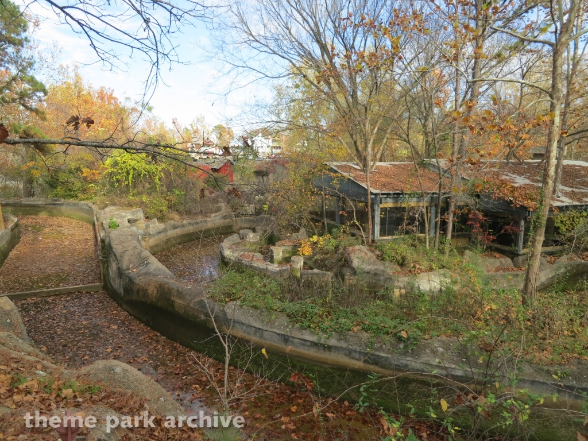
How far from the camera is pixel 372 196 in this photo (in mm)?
12758

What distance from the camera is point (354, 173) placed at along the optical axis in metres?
13.9

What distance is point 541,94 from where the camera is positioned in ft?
57.6

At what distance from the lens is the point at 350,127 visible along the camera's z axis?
41.7 ft

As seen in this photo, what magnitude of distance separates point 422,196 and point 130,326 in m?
9.70

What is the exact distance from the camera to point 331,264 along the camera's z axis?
11398mm

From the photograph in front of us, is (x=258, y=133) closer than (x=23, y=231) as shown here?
Yes

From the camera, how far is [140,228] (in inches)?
608

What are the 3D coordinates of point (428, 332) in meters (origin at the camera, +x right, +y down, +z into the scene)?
(2.26, 1.89, 5.93)

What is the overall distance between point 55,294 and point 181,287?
14.5 ft

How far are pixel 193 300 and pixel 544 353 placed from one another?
621 cm

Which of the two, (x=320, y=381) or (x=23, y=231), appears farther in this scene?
(x=23, y=231)

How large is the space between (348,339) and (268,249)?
8366 mm

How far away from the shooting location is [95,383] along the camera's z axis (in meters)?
4.21

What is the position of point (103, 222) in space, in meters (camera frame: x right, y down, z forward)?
(-7.85, 0.08, 14.51)

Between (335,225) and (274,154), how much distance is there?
4278 mm

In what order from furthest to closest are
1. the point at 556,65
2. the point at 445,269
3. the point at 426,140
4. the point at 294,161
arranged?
1. the point at 426,140
2. the point at 294,161
3. the point at 445,269
4. the point at 556,65

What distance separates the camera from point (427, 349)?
5.52 meters

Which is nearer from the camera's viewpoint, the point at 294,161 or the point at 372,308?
the point at 372,308

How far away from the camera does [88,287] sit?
10008 millimetres

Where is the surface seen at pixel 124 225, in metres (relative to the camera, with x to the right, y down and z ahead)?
(-6.83, 0.22, 14.24)

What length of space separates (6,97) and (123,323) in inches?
370

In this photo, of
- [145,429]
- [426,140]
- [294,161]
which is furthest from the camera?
[426,140]
